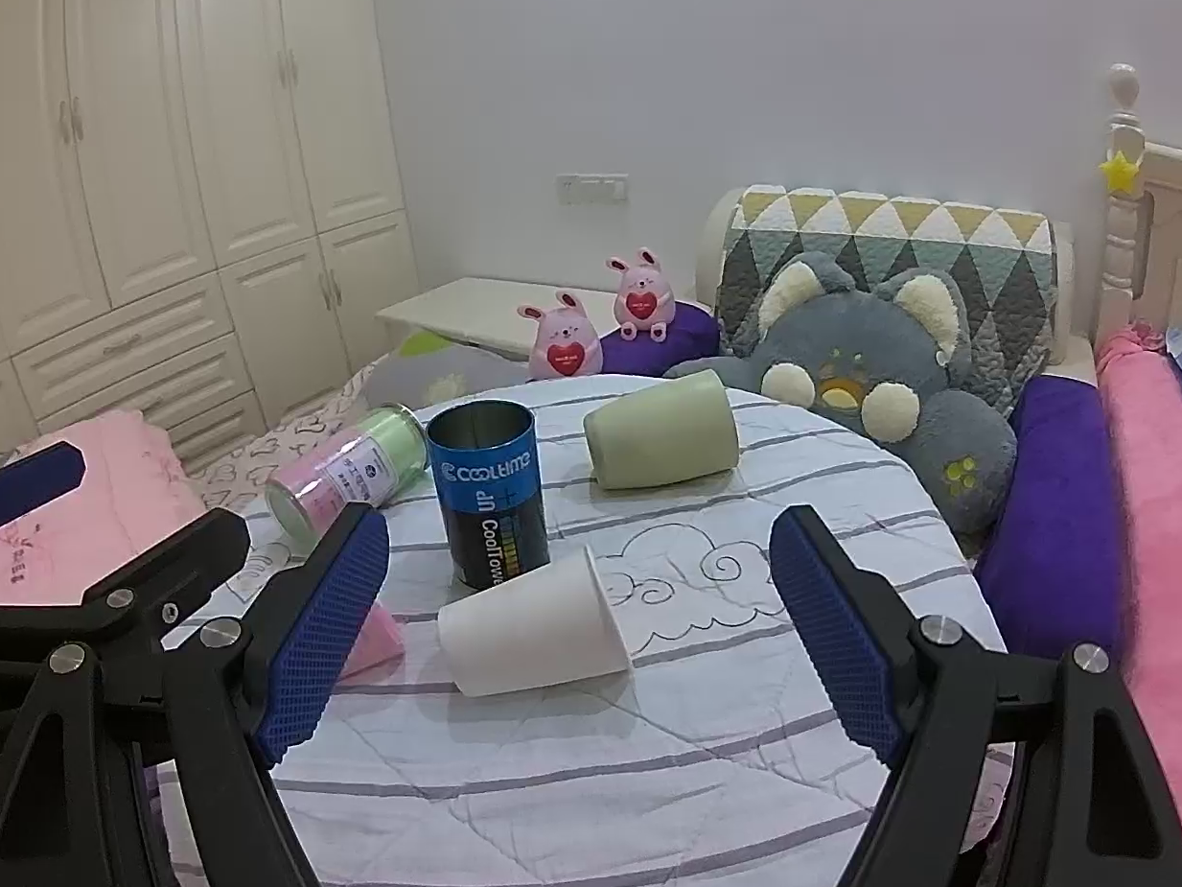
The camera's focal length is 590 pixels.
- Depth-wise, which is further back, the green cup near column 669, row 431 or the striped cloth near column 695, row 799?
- The green cup, it's more distant.
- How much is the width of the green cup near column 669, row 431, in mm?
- 74 mm wide.
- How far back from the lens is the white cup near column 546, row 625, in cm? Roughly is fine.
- The camera is 25 cm from the white cup near column 546, row 625.
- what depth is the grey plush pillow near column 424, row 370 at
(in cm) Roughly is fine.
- Roughly 141 cm.
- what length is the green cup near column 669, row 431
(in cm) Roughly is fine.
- around 10 cm
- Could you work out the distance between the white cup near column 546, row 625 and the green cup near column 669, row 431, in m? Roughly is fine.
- About 0.20 m.
